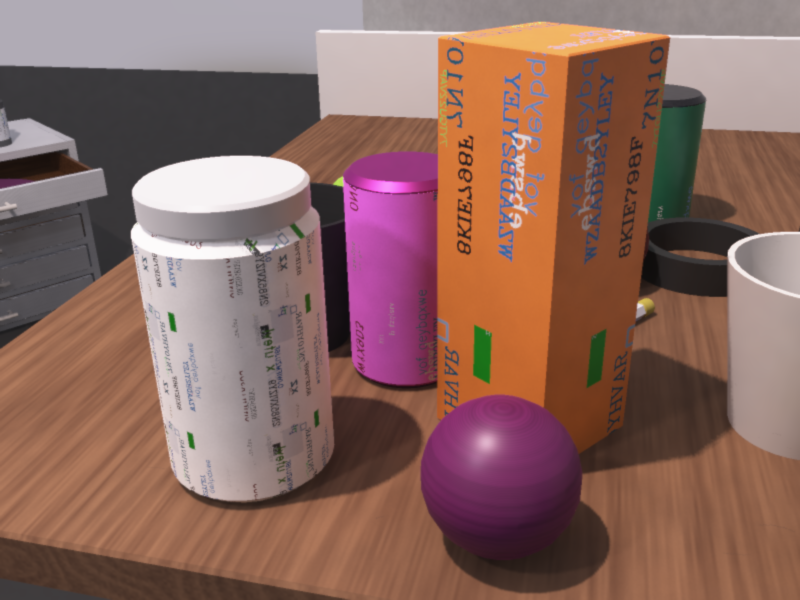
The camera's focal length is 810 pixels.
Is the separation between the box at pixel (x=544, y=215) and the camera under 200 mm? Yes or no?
no
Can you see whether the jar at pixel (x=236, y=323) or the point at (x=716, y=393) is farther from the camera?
the point at (x=716, y=393)
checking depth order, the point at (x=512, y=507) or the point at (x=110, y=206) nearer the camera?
the point at (x=512, y=507)
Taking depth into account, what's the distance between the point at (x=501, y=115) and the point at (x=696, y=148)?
about 375 mm
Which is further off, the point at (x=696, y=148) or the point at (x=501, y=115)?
the point at (x=696, y=148)
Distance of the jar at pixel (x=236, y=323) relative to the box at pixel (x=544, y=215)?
about 133 mm
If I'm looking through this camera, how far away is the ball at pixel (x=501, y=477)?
about 303 mm
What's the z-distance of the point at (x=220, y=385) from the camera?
about 339 mm
